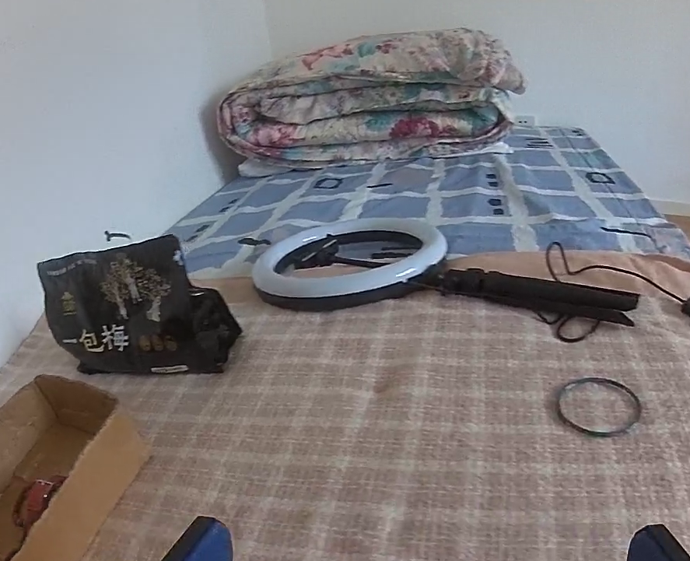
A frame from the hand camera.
Need depth of the point at (236,237) from the camera. (in cm) Round it. Spell it out.
=> Eighty-six centimetres
Need depth of the checked blanket at (422,464) from the camera. (in cm) Round it. Spell it out.
=> Thirty-two centimetres
Need depth of the point at (608,129) from the camera. (in cm) Round it. Spell it out.
=> One hundred forty centimetres
Need depth of the point at (358,420) from the camera. (in cm) Round it. Spell it out.
=> Thirty-seven centimetres
Need depth of the point at (202,486) from the camera. (in cm) Round it. Spell it out.
=> Thirty-four centimetres
Need depth of the point at (472,507) from the camera. (in cm) Round it. Spell it out.
=> Twenty-eight centimetres
I'd like the distance from the camera to the point at (365,36). (in cm) Round it. Spell it out.
=> One hundred twelve centimetres
